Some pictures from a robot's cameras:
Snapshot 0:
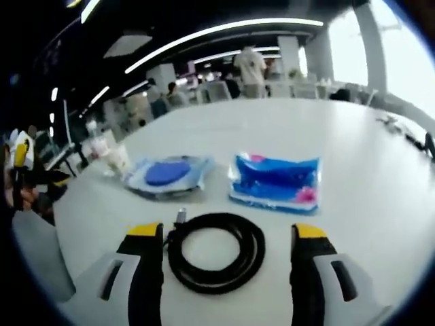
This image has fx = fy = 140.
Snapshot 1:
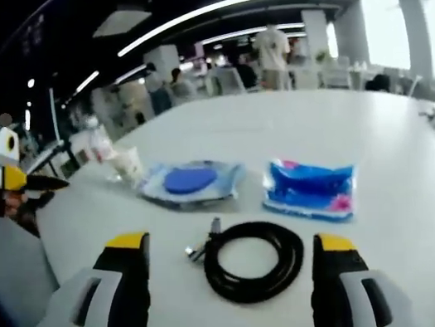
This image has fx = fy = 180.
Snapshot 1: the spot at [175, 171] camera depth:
36 cm
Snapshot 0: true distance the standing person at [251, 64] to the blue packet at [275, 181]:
255 cm
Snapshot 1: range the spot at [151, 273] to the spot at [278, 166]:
23 cm
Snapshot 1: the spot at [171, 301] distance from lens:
14 cm
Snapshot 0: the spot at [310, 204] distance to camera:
16 cm
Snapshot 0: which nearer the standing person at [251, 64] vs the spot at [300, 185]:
the spot at [300, 185]
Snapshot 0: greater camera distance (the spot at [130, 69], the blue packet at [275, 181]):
the spot at [130, 69]
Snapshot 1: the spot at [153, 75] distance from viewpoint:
322 cm
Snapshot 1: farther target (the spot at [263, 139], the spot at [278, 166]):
the spot at [263, 139]
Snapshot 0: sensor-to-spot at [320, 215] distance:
15 cm
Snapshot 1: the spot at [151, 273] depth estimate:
18 cm
